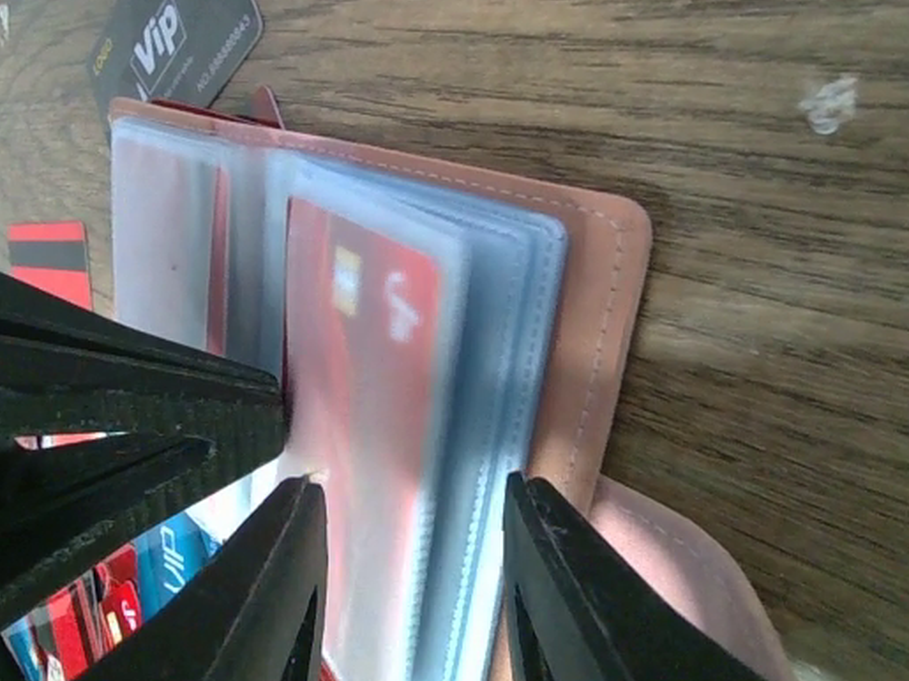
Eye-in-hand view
Query: Suppose an object were set at the exact midpoint of the dark grey card at (175, 23) and the top sleeve at (369, 357). Would it show up left of the dark grey card at (175, 23) in the image?
Result: no
Query: Assuming the lens faces south, is the top sleeve at (369, 357) west or east of the dark grey card at (175, 23)?
Result: west
Query: If pixel rows were numbered from the bottom of the photo upward, which of the top sleeve at (369, 357) or the dark grey card at (175, 23) would sit on a lower-numbered row?
Result: the top sleeve
Query: Were the photo printed and hung upside down on a wall, which of the dark grey card at (175, 23) or the top sleeve at (369, 357) would be seen nearer the ceiling?
Result: the top sleeve
